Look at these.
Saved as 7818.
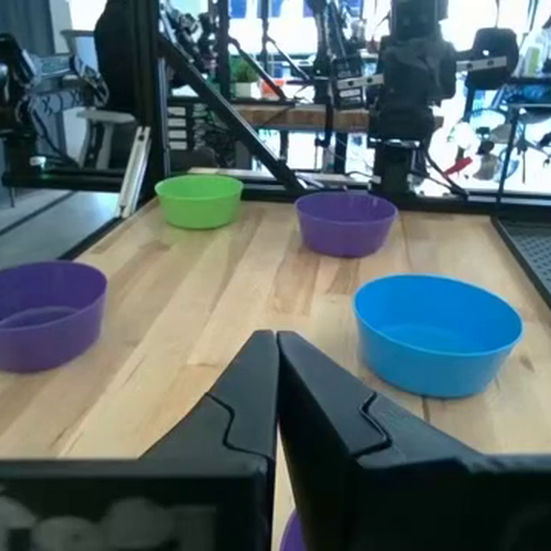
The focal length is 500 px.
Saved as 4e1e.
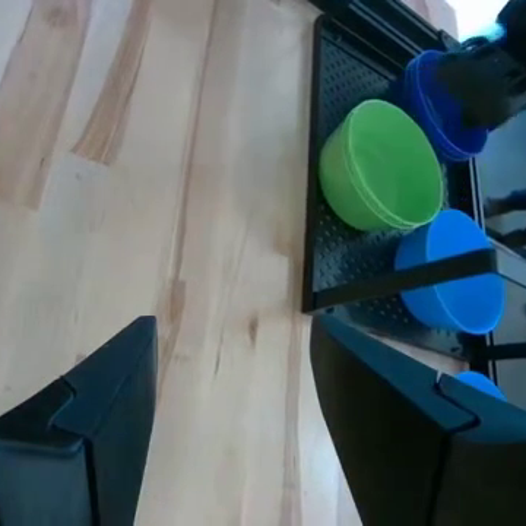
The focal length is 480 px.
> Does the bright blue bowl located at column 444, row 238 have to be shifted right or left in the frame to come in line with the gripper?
left
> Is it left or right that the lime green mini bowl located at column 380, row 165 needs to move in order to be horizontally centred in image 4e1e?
left
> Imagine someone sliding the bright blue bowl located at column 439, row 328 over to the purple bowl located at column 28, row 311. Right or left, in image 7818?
left
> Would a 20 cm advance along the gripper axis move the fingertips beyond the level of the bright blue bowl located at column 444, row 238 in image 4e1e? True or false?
false
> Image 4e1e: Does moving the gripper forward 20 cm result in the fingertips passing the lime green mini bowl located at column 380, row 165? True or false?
false
